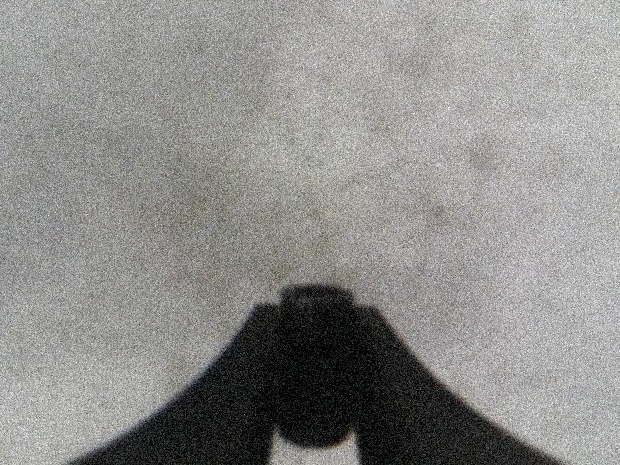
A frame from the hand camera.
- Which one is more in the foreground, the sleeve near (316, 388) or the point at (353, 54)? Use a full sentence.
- For the sleeve near (316, 388) versus the point at (353, 54), closer to the camera is the sleeve near (316, 388).
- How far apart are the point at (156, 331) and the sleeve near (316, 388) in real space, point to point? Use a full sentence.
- The straight-line distance between the point at (156, 331) and the sleeve near (316, 388) is 5.4 cm.
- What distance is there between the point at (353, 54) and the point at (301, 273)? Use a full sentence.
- The real-world distance between the point at (353, 54) and the point at (301, 273) is approximately 6.6 cm.
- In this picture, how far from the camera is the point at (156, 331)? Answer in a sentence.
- The distance between the camera and the point at (156, 331) comes out to 13.6 cm.
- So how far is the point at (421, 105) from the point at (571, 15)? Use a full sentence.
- The 3D distance between the point at (421, 105) and the point at (571, 15) comes to 5.8 cm.
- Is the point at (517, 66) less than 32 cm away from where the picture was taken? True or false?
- true
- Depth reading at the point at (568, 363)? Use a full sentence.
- Measured from the camera, the point at (568, 363) is 16.6 cm away.
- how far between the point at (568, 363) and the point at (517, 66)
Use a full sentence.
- The distance from the point at (568, 363) to the point at (517, 66) is 10.2 cm.
